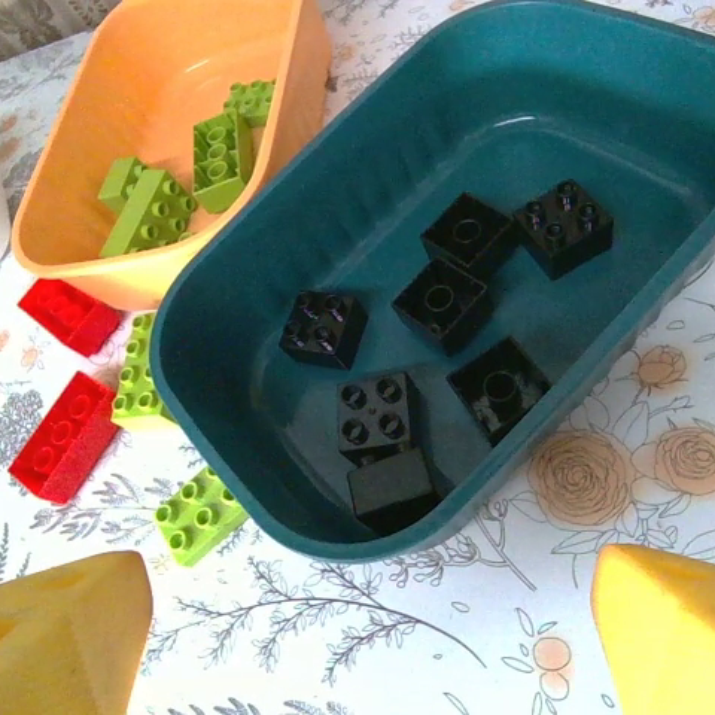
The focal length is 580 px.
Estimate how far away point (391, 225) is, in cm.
30.9
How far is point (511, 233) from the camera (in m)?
0.27
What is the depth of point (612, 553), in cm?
8.8
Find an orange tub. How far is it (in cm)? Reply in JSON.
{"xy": [163, 60], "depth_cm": 42.6}
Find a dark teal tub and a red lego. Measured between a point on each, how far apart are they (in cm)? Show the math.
Dark teal tub: pixel (520, 97), depth ≈ 29.8 cm
Red lego: pixel (54, 462), depth ≈ 29.9 cm
Gap across the image ≈ 30.6 cm
Depth gap = 29.9 - 29.8 = 0.1 cm
Total distance = sqrt(gap across the image^2 + depth gap^2) = sqrt(30.6^2 + 0.1^2) = 30.6 cm
